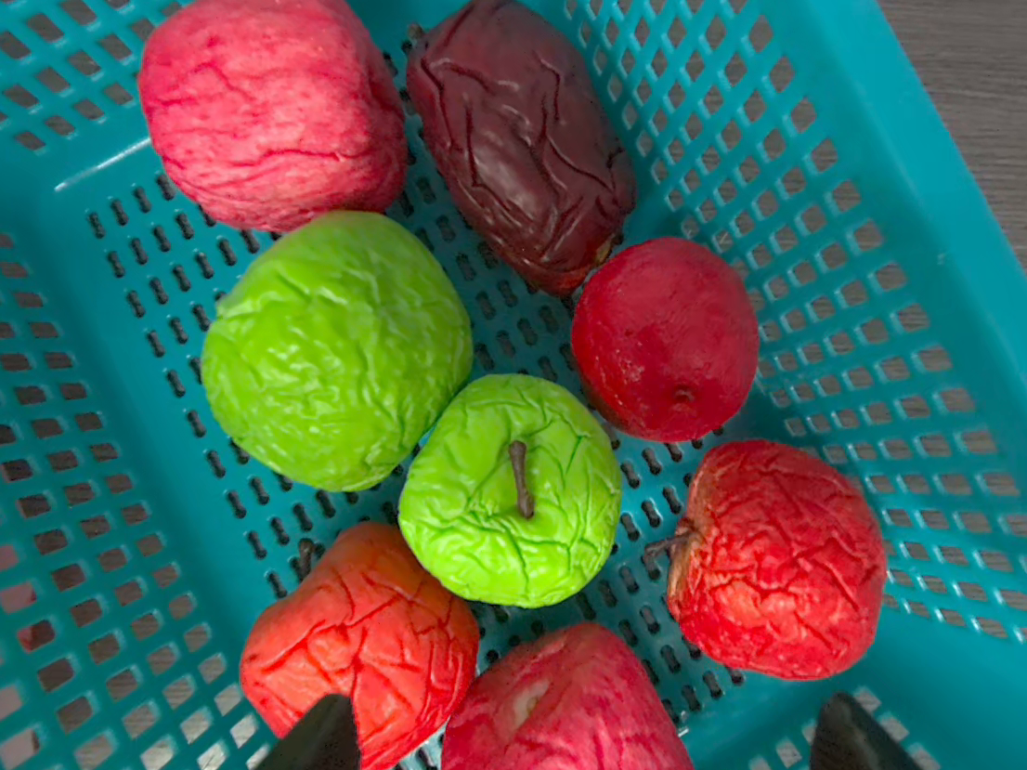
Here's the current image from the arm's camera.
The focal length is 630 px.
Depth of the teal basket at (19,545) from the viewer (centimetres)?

17.0 cm

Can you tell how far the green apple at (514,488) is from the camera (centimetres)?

15.9 cm

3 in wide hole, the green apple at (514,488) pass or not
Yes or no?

Yes

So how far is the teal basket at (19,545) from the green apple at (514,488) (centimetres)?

13.8 cm

